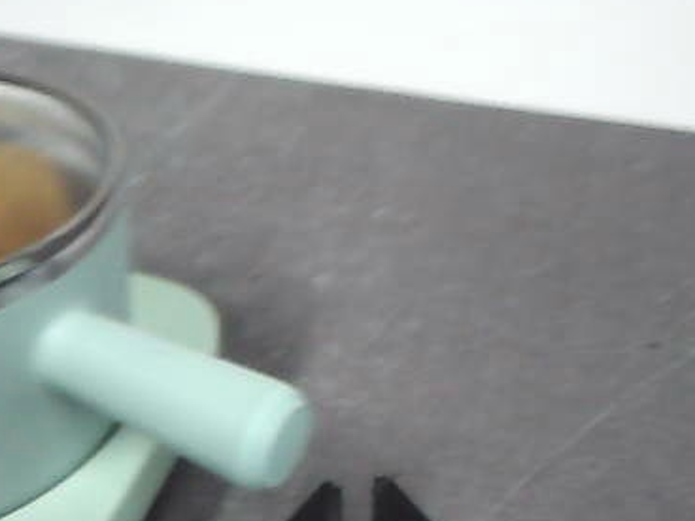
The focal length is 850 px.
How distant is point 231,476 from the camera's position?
0.233m

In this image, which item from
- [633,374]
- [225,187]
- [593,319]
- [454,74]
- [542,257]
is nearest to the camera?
[633,374]

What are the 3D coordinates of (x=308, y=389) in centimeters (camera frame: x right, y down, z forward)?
(-1.9, 6.4, 41.6)

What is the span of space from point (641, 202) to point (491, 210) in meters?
0.107

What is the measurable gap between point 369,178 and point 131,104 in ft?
0.695

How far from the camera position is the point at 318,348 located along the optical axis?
0.444 m

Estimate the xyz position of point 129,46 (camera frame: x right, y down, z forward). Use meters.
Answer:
(-0.193, -0.190, 0.769)

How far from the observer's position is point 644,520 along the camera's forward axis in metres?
0.357

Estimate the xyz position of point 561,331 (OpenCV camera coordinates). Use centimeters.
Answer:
(11.8, 3.9, 46.6)

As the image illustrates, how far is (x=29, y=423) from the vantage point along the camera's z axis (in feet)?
0.877

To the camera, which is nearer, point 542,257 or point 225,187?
point 542,257

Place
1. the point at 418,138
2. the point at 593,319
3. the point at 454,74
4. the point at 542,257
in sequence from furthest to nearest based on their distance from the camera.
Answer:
the point at 454,74 > the point at 418,138 > the point at 542,257 > the point at 593,319

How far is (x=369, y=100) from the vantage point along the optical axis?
0.710m

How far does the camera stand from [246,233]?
0.534 meters

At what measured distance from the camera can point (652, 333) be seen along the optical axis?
46.8 cm

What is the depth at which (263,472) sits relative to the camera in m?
0.230

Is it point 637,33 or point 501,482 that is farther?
point 637,33

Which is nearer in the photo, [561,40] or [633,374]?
[633,374]

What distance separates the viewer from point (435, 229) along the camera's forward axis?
1.801ft

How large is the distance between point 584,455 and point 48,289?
0.828ft

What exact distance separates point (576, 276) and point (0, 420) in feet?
1.153

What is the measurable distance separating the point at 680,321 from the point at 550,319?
7.4cm

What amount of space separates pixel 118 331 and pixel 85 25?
1.908 ft
